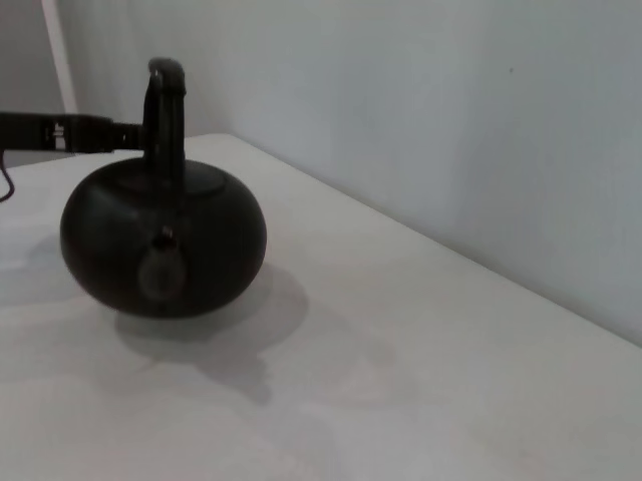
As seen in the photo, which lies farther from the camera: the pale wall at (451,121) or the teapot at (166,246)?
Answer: the pale wall
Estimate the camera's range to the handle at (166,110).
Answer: 34.6 cm
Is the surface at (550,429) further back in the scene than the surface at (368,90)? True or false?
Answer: false
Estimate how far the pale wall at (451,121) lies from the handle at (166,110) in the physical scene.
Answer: 24.0 cm
